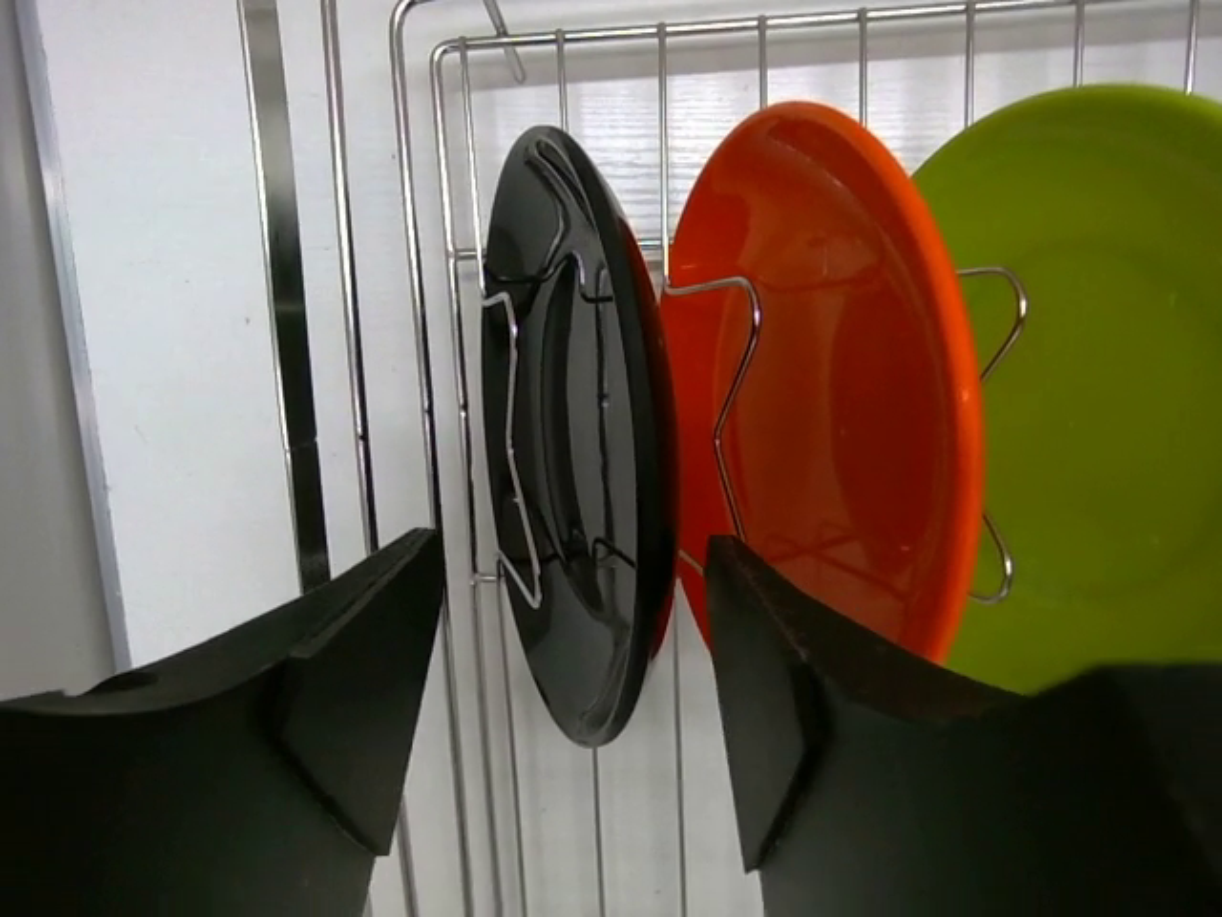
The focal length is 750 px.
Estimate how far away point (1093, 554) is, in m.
0.166
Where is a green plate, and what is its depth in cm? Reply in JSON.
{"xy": [1083, 190], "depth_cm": 15.8}
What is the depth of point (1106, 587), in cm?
16.5
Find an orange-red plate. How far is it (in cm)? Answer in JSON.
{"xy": [854, 430], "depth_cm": 15.5}
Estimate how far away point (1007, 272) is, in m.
0.172
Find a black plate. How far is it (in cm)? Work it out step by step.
Location: (596, 467)
Edges: (565, 133), (595, 745)
Apparent span = √((595 − 565)² + (745 − 133)²) = 613 px
Actual span ≈ 13.3 cm
Distance = focal length × actual span / apparent span = 750 × 13.3 / 613 = 16.3 cm
